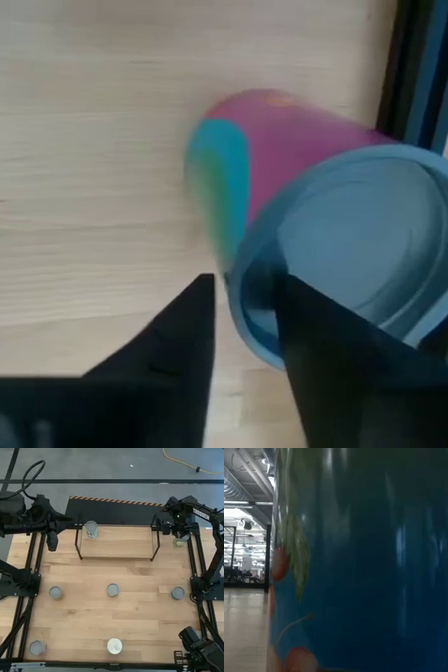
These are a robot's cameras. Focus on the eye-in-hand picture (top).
<question>Along the direction of approach, how far does the pink-sided tin can at 345,237 lie ahead of the tips? Answer in centimeters. Tell me briefly.</question>
<answer>Around 0.8 centimeters forward.</answer>
<question>Quick one: lateral offset from the jaws to the pink-sided tin can at 345,237? Answer in centimeters. Tell me briefly.</question>
<answer>Just about 2.6 centimeters right.</answer>
<question>In the camera on the hand, the pink-sided tin can at 345,237 is how much up or down from the gripper center line? Answer in centimeters. Tell me briefly.</question>
<answer>Jog 1.2 centimeters up.</answer>
